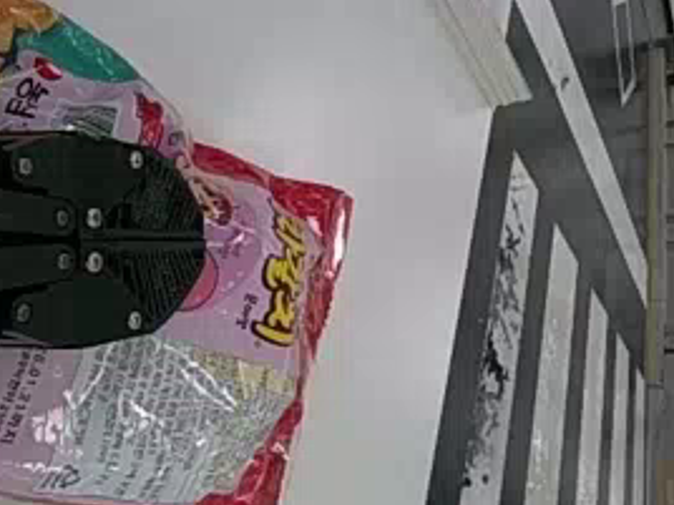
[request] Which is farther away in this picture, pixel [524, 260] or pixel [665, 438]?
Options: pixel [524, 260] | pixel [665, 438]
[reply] pixel [665, 438]
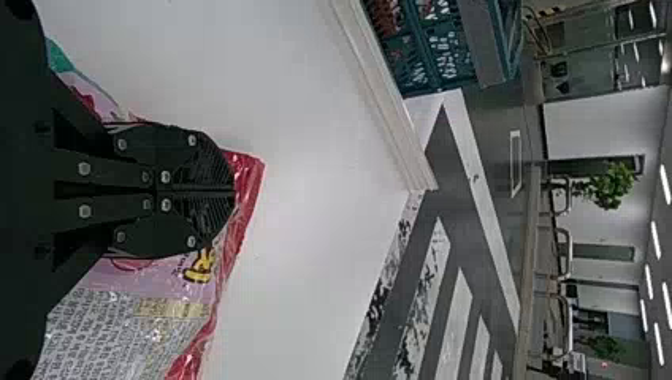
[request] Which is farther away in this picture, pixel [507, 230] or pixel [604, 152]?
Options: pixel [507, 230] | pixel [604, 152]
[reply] pixel [604, 152]
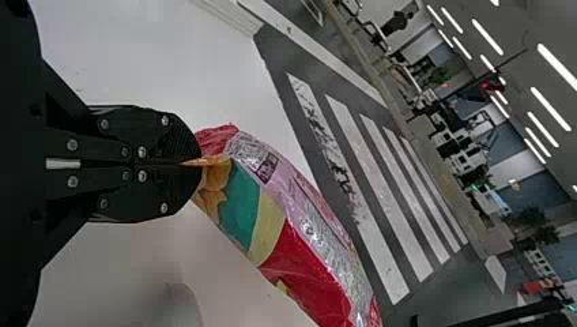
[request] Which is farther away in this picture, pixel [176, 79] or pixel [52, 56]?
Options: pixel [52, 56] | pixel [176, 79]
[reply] pixel [176, 79]
